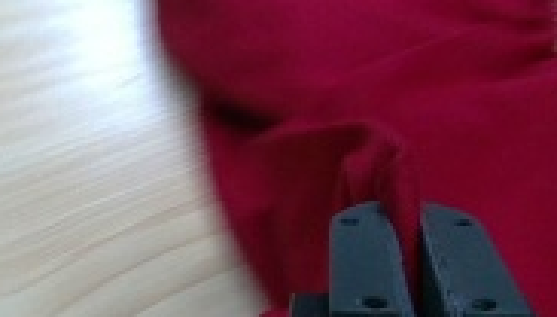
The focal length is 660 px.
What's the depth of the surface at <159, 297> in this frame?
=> 214 mm
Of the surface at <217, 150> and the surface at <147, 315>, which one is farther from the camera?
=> The surface at <217, 150>
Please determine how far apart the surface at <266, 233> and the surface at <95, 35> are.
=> 162 mm
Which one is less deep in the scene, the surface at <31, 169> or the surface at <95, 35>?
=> The surface at <31, 169>
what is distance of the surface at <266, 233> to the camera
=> 225 mm
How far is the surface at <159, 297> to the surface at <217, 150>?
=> 70 mm
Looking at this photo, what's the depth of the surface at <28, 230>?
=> 234 mm
